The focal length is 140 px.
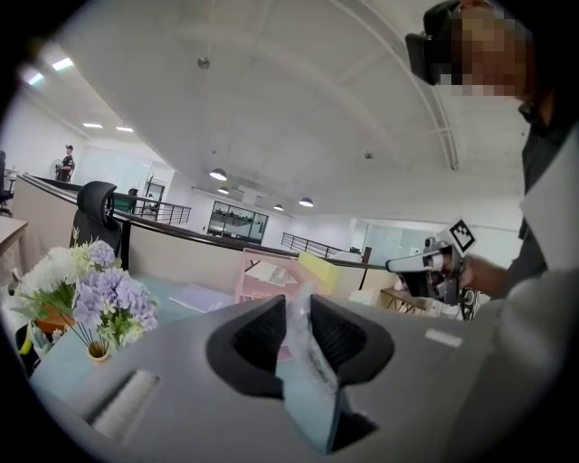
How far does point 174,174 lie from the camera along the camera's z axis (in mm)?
3617

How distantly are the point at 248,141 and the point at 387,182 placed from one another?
4.245 metres

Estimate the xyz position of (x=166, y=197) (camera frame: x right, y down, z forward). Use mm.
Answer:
(-4267, -1090, 3646)

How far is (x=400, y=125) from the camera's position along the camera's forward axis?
1828 millimetres

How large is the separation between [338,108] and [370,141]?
111.8 cm

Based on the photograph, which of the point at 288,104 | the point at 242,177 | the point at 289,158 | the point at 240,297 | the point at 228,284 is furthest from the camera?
the point at 242,177

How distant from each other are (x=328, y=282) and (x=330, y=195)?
5069 mm

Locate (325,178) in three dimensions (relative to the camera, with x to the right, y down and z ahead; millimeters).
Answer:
(1273, -1895, 4816)

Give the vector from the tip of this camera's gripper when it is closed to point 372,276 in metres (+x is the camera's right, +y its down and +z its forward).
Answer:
(0.883, 0.465, 1.209)

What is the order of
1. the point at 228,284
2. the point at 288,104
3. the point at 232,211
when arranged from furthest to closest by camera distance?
the point at 232,211 → the point at 288,104 → the point at 228,284

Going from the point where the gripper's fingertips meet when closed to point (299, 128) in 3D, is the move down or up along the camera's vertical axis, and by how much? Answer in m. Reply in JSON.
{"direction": "up", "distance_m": 2.446}

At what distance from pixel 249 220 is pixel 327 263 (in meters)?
6.863

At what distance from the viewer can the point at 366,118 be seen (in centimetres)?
202.2

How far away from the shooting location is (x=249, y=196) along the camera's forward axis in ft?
20.641

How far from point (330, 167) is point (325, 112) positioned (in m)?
2.033

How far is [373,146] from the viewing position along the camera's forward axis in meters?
2.673

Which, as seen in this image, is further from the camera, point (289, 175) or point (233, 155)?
point (289, 175)

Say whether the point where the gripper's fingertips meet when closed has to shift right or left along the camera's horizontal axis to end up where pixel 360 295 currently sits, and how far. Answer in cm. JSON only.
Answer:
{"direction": "right", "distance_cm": 56.6}

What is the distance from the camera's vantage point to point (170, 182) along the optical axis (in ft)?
11.679

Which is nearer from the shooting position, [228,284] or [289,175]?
[228,284]

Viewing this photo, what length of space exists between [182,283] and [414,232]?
611.8cm

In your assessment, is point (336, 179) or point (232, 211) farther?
point (232, 211)

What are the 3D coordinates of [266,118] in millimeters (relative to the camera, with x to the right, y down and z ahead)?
(-565, -2556, 2576)

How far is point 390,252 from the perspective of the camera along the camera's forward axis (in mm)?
4546

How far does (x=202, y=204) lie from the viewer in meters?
6.042

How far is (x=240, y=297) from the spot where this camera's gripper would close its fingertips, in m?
0.225

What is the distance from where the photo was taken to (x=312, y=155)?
3.722m
